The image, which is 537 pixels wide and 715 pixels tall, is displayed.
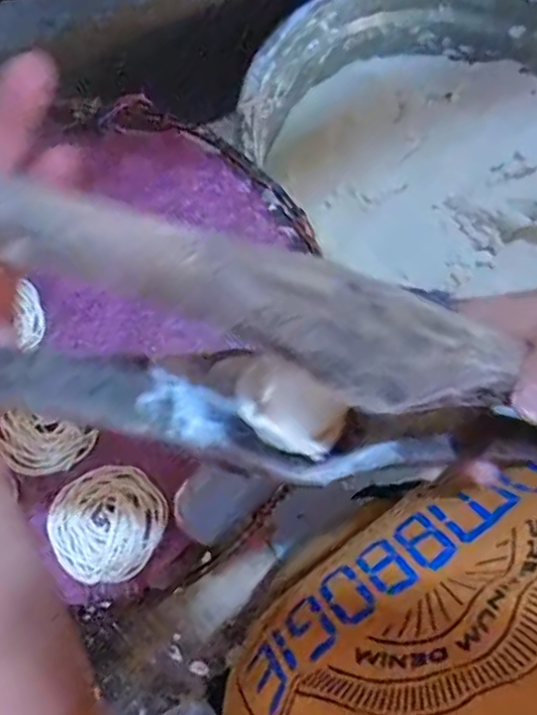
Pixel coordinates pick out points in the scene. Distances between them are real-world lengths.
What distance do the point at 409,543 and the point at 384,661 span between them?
0.208 ft

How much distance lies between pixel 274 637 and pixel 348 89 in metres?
0.57

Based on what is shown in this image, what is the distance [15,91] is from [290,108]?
0.53m

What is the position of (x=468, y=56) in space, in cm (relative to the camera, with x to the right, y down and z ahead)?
(21.7, -33.0, 69.8)

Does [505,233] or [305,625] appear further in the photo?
[505,233]

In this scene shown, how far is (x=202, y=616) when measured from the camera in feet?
1.87

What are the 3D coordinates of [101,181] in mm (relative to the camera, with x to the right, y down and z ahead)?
(-128, -135, 472)

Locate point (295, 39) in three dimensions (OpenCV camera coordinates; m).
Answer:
(0.026, -0.317, 0.621)

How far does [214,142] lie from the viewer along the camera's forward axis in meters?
0.49

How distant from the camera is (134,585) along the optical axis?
384 millimetres

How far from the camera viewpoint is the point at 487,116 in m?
0.68

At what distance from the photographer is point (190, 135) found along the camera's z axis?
19.58 inches

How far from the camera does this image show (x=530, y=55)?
0.68 m

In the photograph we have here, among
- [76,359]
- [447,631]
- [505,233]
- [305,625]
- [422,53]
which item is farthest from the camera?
[422,53]

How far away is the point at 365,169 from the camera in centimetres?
64.3

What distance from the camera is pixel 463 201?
0.63 m

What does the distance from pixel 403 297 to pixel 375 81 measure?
1.703ft

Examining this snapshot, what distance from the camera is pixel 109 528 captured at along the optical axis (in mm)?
387

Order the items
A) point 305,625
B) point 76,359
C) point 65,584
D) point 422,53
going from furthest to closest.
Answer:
point 422,53, point 65,584, point 305,625, point 76,359

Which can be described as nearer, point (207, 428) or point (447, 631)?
point (207, 428)

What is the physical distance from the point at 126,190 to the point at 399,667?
363mm

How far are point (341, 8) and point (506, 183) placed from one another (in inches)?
9.88

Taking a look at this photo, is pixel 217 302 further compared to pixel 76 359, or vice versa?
pixel 76 359
